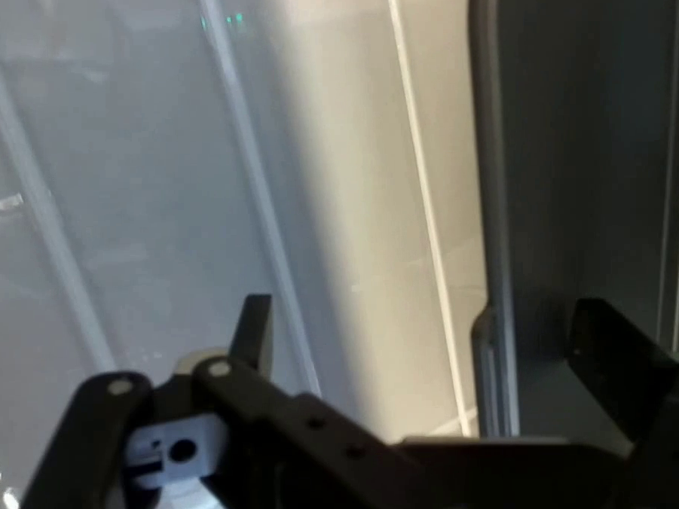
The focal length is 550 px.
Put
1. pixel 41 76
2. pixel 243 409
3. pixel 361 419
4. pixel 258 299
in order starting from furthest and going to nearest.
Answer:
pixel 361 419 > pixel 41 76 > pixel 258 299 > pixel 243 409

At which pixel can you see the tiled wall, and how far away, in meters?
[371, 174], 0.326 meters

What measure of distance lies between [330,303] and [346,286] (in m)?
0.014

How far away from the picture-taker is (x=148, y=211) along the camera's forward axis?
26.9 centimetres

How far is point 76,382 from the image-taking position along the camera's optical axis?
269 millimetres

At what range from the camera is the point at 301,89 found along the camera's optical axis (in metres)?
0.295

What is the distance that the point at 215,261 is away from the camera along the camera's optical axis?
0.290 meters

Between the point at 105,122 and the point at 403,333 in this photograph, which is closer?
the point at 105,122

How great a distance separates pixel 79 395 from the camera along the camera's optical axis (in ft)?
0.338

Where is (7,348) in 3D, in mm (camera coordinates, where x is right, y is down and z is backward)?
(-155, 44, -252)

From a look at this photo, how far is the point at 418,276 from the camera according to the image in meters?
0.359

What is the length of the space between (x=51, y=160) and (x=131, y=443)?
191mm

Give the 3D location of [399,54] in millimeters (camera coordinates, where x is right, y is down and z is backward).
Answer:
(34, -115, -320)

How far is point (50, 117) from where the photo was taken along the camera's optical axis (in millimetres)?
242

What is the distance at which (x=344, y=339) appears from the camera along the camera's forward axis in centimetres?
34.1

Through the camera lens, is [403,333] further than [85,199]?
Yes

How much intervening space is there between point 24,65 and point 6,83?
1.1 cm

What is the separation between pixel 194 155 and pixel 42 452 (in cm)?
16.7
